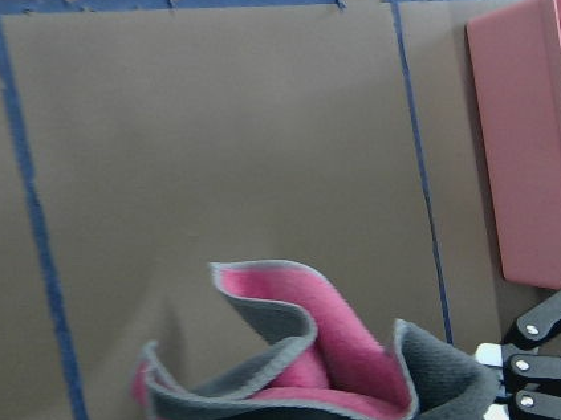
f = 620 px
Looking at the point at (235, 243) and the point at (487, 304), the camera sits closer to the point at (235, 243).
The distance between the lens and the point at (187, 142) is 17 inches.
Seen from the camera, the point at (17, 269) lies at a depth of 14 inches.
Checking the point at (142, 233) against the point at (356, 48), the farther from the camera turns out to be the point at (356, 48).
